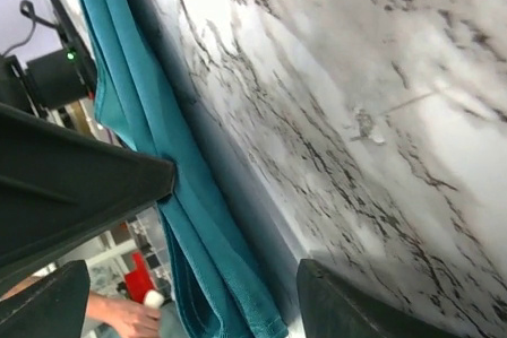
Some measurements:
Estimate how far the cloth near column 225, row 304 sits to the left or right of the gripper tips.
12 mm to the right.
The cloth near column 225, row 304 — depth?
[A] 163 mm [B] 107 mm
A
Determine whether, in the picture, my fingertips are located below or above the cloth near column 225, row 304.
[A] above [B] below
A
